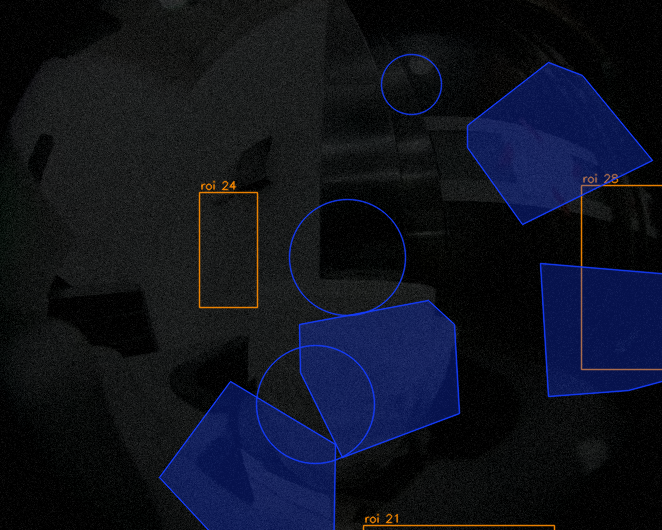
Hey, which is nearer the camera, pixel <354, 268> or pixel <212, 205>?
pixel <354, 268>

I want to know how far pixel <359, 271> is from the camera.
0.129 meters

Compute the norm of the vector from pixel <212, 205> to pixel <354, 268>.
0.360 meters

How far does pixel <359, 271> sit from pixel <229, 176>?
0.318 meters

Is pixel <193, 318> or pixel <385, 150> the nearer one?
pixel <385, 150>

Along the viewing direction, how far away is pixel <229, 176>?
0.255 meters

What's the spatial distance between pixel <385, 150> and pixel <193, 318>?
0.546 meters

